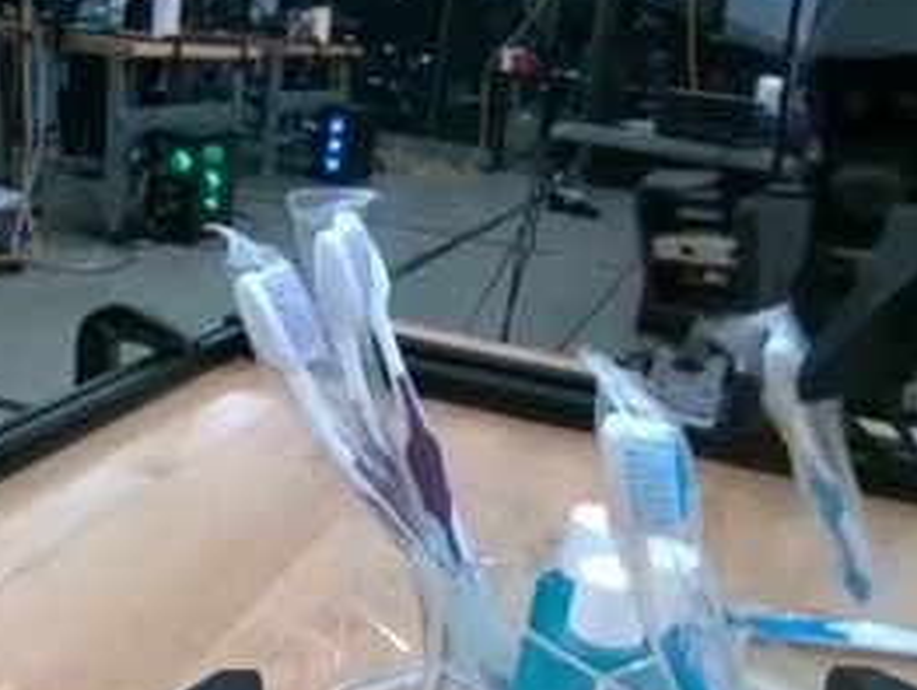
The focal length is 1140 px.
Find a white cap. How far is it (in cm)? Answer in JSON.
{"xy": [607, 621], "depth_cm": 33.8}
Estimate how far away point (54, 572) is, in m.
0.474
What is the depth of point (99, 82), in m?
3.724
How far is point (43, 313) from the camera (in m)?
3.106
